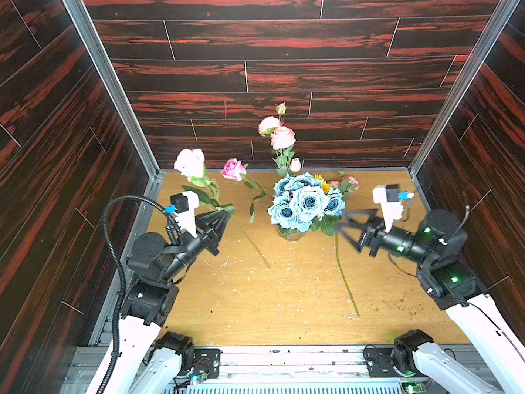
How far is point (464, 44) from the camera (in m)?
0.846
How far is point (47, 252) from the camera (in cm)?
68.3
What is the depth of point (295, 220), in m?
0.663
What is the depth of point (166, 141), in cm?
113.5
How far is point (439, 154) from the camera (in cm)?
108.4
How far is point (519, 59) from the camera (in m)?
0.726
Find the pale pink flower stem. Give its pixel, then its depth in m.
(347, 185), 1.086 m
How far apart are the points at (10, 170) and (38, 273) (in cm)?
25.3
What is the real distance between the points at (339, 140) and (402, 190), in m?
0.616
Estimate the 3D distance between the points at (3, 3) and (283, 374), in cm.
107.7
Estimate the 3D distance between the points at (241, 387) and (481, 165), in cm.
111.6
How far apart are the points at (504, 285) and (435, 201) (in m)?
0.404
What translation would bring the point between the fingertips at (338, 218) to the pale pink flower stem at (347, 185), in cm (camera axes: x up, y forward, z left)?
9.4, 46.5, -15.2
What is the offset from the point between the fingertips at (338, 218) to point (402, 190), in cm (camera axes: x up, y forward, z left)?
6.2, -7.7, -10.9
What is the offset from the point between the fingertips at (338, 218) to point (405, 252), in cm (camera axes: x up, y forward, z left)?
-6.1, -7.8, -11.5
